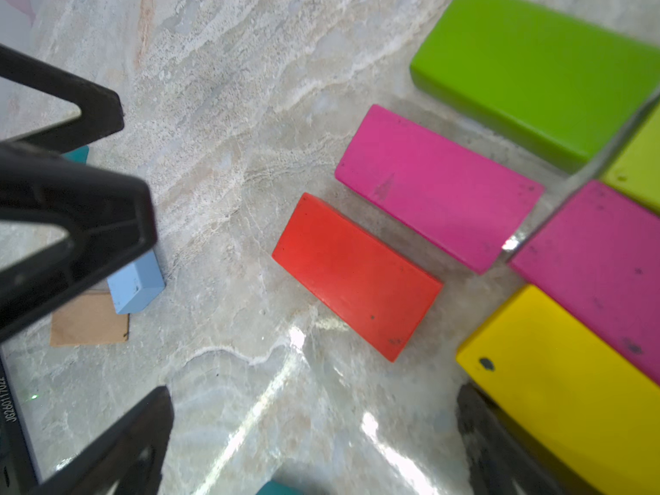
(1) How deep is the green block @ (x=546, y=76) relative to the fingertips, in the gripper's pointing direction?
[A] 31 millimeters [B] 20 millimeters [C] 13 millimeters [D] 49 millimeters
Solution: A
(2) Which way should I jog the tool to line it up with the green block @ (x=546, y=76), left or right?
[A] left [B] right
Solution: B
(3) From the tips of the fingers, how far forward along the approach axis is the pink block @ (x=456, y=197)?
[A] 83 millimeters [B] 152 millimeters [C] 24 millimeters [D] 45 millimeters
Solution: C
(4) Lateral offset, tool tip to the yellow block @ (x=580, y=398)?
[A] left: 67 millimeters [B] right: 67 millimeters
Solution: B
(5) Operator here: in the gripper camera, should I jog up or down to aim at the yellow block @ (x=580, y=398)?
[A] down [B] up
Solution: B
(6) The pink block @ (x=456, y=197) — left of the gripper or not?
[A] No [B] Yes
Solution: A
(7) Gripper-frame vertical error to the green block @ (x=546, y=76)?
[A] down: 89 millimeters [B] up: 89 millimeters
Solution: B
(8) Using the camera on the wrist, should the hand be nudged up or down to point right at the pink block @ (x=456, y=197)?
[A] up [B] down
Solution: A
